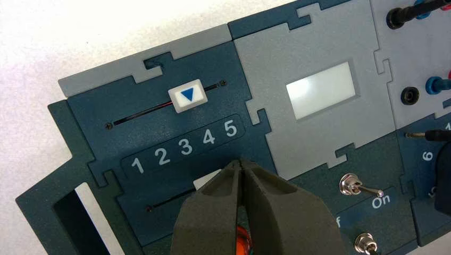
What's the actual width across the white display at column 321, row 90, in inches? Reply in plain English. It measures about 1.0 inches.
In three-dimensional space, how far apart are the white display at column 321, row 90 and the matching top slider knob at column 186, row 96, in inches? Reply in plain English. roughly 3.6 inches
